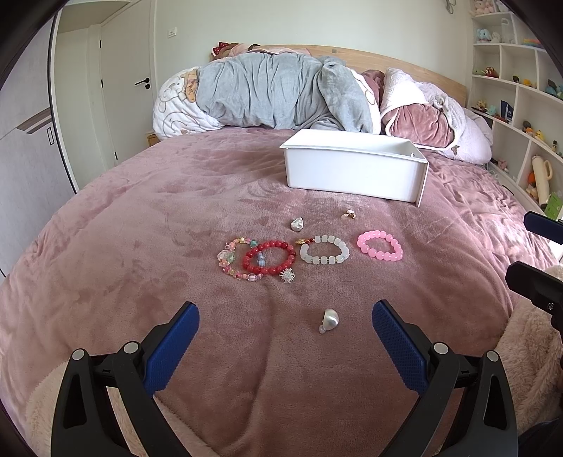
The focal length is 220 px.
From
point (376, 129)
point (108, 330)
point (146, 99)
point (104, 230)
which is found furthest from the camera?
point (146, 99)

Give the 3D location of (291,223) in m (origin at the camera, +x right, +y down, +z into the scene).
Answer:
(0.013, -0.034, 0.365)

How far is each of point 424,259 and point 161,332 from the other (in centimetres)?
33.6

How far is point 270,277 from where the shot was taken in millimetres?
275

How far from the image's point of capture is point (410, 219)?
1.139 feet

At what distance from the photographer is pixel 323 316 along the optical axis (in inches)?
8.89

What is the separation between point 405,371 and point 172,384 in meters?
0.218

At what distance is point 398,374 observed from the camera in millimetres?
165

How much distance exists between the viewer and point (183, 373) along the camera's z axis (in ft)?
0.592

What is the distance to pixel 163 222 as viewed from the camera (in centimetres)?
36.5

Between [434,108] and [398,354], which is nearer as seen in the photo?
[398,354]

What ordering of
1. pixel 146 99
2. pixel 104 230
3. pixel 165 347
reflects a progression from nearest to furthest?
pixel 165 347, pixel 104 230, pixel 146 99

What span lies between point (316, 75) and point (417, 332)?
1.030 metres

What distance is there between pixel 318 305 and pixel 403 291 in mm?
113

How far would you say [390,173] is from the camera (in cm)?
36.5

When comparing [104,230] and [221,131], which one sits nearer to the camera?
[104,230]

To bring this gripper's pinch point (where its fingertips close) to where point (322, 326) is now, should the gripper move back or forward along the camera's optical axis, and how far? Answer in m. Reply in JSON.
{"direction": "forward", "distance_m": 0.082}

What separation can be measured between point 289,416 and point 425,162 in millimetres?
431

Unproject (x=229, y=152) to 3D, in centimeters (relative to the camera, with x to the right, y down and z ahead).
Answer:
(-18.4, -30.9, 67.6)

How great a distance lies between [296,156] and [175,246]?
28.3 centimetres

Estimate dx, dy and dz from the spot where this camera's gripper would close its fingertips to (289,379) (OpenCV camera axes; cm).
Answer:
(0.6, 9.8, 5.0)

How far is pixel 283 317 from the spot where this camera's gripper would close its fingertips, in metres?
0.112

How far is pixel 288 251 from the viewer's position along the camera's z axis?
12.31 inches

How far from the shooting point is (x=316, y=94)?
0.747m

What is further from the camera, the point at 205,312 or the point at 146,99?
the point at 146,99

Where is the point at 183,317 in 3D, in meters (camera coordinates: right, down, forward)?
(-0.047, 0.035, 0.090)

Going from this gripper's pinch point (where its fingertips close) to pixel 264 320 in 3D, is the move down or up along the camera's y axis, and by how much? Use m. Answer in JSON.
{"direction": "down", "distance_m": 0.052}
